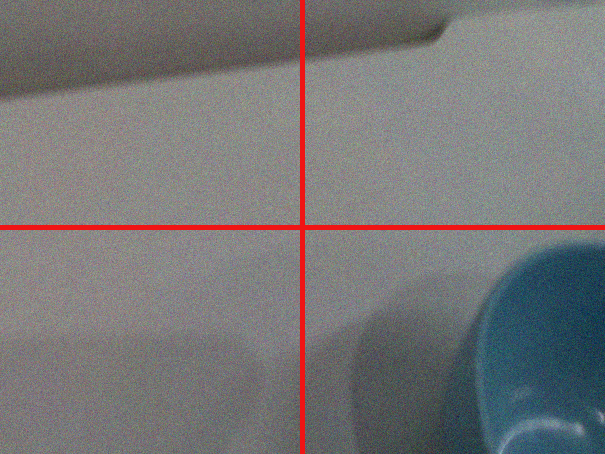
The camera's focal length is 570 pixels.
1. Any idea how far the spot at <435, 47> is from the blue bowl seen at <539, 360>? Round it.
0.24 m
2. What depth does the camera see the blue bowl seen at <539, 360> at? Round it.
0.24 m
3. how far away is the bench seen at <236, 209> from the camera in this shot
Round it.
0.27 m
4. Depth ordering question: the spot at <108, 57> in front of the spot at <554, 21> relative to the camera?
yep
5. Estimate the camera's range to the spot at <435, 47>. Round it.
0.40 m
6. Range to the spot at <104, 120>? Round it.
0.28 m
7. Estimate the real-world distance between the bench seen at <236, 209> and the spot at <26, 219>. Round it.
0.09 m
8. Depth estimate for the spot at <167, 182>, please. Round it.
0.27 m
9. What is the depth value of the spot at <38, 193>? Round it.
0.25 m
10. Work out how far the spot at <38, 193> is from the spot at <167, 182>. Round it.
0.06 m
